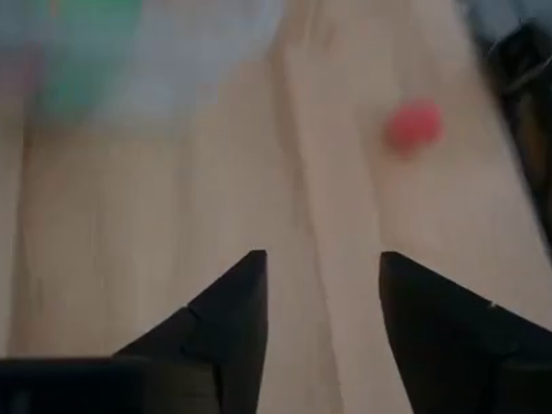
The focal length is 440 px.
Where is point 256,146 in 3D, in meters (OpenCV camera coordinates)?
(-0.011, -0.034, 0.245)

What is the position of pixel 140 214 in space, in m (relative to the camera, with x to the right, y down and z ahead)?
(-0.062, 0.003, 0.201)

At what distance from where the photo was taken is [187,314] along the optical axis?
73 mm

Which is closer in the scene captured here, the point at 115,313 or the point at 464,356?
the point at 464,356

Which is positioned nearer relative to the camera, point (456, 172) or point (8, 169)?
point (8, 169)

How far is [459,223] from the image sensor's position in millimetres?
297

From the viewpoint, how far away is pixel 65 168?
0.638 feet

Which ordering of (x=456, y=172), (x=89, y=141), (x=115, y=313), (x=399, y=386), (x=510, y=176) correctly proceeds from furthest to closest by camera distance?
(x=510, y=176) → (x=456, y=172) → (x=399, y=386) → (x=89, y=141) → (x=115, y=313)

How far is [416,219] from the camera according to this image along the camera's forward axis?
0.917ft

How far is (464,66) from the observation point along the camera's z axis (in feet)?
1.24

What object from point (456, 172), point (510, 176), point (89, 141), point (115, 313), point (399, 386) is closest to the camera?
point (115, 313)

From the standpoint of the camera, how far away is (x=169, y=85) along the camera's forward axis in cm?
23.3

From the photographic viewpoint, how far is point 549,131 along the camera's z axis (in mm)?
341

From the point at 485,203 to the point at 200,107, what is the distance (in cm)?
21.7

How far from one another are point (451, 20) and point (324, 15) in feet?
0.51

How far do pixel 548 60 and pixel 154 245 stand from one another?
31.7 centimetres

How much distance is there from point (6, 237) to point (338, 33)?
25.1 centimetres

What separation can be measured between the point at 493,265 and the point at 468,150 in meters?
0.09

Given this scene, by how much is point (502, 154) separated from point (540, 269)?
0.10m

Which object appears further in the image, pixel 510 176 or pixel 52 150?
pixel 510 176

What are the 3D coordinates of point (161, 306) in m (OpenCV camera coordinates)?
(-0.049, 0.043, 0.190)

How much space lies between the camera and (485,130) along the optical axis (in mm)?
354

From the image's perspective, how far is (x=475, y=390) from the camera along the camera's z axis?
0.206ft
